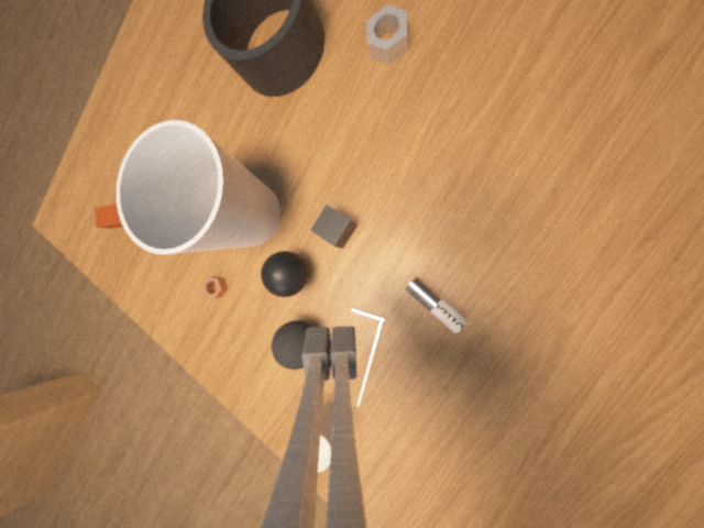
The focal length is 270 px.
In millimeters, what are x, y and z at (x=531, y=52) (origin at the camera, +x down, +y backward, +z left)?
(-160, -206, -136)

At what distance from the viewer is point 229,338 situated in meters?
0.269

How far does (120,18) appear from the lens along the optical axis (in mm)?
1447

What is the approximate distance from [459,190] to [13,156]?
2645 mm

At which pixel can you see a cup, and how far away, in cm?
(186, 193), 22.9 cm

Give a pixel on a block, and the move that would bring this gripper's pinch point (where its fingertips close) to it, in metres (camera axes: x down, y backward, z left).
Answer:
(333, 227), offset (-0.062, -0.099, 0.006)

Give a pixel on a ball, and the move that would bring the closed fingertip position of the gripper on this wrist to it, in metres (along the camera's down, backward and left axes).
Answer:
(289, 344), offset (0.030, -0.092, 0.039)

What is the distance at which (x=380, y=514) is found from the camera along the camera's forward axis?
0.744 feet

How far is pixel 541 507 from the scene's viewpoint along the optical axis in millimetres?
197

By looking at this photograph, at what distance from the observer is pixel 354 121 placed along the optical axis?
24.0cm

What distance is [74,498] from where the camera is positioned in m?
1.451

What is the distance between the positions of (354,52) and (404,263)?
7.61 inches

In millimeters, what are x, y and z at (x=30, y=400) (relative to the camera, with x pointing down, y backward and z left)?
(612, -1214, 1438)

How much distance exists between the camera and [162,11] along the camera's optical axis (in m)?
0.301

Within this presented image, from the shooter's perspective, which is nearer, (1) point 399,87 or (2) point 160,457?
(1) point 399,87

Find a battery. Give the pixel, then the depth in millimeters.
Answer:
(436, 305), 205 millimeters

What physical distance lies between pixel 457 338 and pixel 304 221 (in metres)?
0.164

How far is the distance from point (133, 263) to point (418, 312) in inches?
12.28

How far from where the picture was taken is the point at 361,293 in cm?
23.5

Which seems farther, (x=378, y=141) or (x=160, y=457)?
(x=160, y=457)

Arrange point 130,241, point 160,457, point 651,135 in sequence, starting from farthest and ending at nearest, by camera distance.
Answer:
point 160,457, point 130,241, point 651,135

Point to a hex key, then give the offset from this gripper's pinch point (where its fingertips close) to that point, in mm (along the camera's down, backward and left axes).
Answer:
(372,352), offset (42, -111, -26)

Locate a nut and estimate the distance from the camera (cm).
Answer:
(210, 287), 27.1 cm
